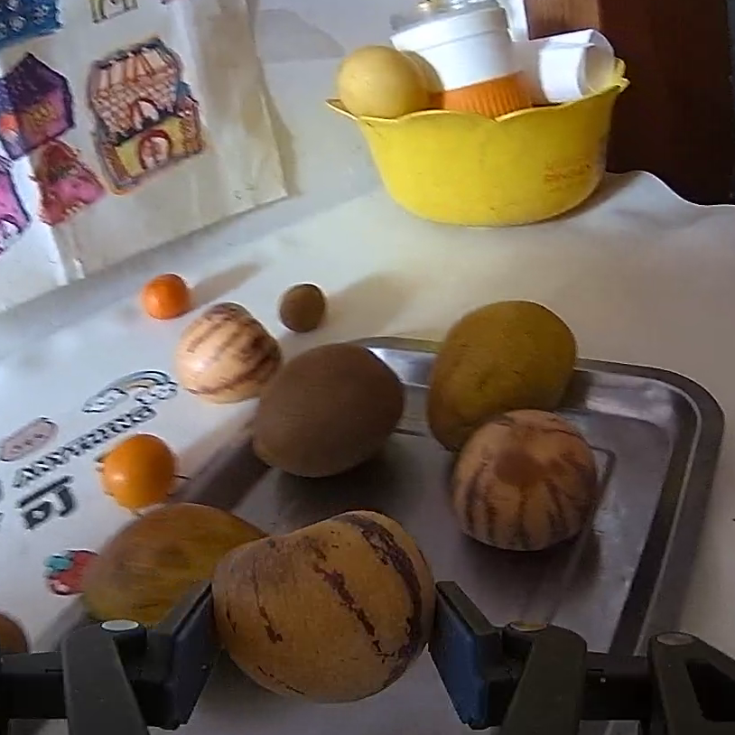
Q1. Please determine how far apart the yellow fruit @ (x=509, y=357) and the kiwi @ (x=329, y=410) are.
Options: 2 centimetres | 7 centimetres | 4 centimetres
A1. 7 centimetres

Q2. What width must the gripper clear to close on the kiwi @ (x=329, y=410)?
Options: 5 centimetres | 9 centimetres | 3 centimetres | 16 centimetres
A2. 5 centimetres

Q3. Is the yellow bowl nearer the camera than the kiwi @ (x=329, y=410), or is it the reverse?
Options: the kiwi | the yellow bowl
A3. the kiwi

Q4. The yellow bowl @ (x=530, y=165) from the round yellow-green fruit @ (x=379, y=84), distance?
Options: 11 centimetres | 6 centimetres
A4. 11 centimetres

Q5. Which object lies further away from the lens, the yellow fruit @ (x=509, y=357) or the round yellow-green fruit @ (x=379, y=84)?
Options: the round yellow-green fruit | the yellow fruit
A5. the round yellow-green fruit

